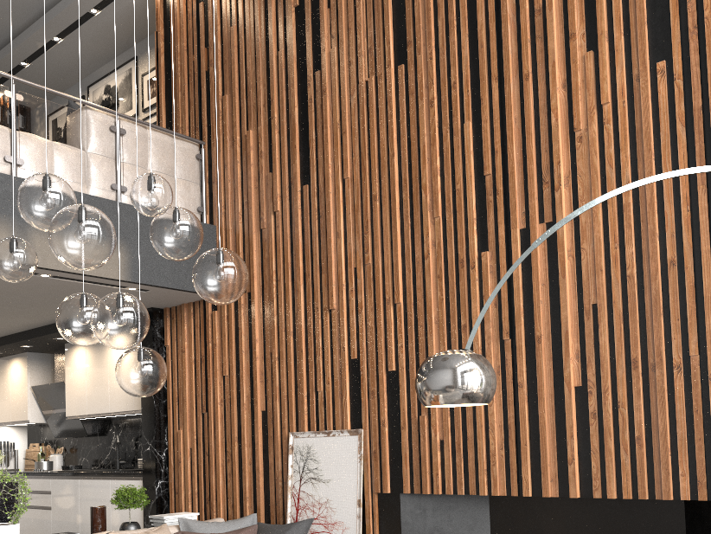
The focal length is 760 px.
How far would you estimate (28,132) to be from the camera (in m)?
5.52

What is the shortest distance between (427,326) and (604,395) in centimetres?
127

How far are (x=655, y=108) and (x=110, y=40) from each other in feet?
20.4

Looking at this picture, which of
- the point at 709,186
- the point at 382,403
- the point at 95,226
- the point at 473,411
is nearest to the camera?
the point at 95,226

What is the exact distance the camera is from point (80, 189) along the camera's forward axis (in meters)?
5.78

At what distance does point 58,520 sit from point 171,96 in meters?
4.40

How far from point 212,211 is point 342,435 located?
2.45 meters

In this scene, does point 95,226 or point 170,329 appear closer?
point 95,226

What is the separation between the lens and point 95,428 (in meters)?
8.35

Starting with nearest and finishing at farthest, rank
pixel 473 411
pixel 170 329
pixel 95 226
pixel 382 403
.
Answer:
pixel 95 226 < pixel 473 411 < pixel 382 403 < pixel 170 329

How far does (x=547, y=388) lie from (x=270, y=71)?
11.4 feet

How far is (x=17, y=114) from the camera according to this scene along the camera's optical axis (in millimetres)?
10130

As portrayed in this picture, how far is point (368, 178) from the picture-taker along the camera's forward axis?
5575mm

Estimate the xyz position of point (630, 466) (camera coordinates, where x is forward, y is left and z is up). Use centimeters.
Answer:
(405, -150, -108)

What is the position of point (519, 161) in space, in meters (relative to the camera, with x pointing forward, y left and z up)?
(4.82, -0.99, 0.62)

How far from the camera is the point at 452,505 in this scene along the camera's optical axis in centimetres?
501

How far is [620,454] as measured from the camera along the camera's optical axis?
409cm

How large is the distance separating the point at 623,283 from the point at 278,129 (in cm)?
312

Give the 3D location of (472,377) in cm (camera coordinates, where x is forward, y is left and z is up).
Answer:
(284, -44, -41)

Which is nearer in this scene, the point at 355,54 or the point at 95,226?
the point at 95,226

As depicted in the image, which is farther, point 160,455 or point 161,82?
point 161,82

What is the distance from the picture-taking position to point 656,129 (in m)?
4.32

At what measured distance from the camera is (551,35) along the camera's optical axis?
188 inches
